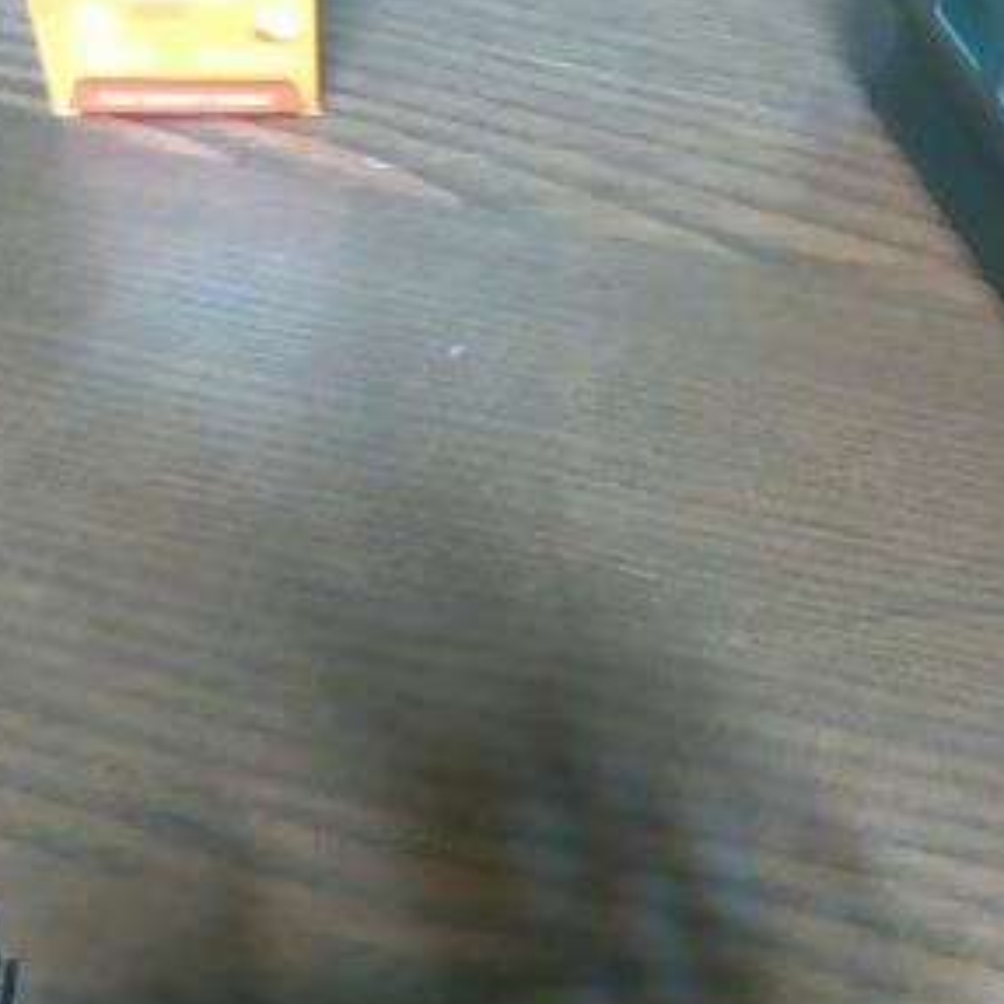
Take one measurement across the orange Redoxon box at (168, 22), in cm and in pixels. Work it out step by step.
Actual size ≈ 6.6 cm
Opposite edges: (33, 22), (316, 22)
Size in the image = 316 − 33 = 283 px
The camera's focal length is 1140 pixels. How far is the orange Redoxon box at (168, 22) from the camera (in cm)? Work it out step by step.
Distance from the camera = focal length × actual size ÷ size in the image = 1140 × 6.6 ÷ 283 = 26.6 cm
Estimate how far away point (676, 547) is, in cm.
24.2
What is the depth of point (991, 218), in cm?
30.3
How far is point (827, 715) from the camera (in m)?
0.225
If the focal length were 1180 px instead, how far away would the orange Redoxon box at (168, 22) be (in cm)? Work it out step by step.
Distance from the camera = focal length × actual size ÷ size in the image = 1180 × 6.6 ÷ 283 = 27.5 cm
